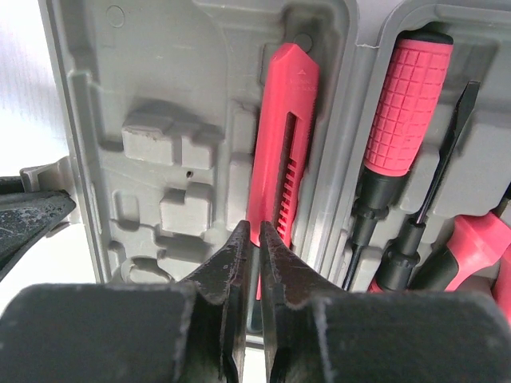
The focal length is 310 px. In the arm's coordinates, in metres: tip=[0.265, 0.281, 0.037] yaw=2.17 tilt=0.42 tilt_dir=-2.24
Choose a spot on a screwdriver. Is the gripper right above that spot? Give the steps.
Screwdriver: pixel (421, 55)
Where the gripper would land: (254, 224)
Offset right in the image: about 0.060 m
Offset up in the image: about 0.077 m
Image right, in the arm's axes = (cos(yaw), sin(yaw)) = (cos(2.17), sin(2.17)) = (-0.564, 0.826)
Image up, in the arm's axes = (-sin(yaw), cos(yaw)) = (-0.826, -0.564)
Move = offset right * image right + offset up * image up = 0.060 * (-0.564, 0.826) + 0.077 * (-0.826, -0.564) = (-0.097, 0.006) m
Goal = tip + move = (0.265, 0.281) + (-0.097, 0.006) = (0.168, 0.287) m
Distance to move = sqrt((-0.097)^2 + 0.006^2) = 0.097 m
Lined up (within 0.02 m)? 0.097 >= 0.02, so no
